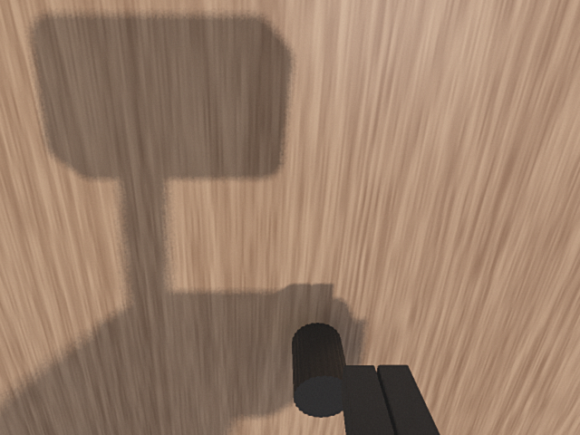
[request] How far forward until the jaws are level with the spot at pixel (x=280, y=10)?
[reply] 1.9 inches
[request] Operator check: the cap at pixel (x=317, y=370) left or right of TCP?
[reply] left
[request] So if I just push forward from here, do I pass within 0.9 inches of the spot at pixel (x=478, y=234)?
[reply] no
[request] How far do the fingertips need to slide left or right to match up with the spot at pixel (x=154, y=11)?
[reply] left by 2.2 inches
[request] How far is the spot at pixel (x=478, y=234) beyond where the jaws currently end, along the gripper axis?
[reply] 1.8 inches
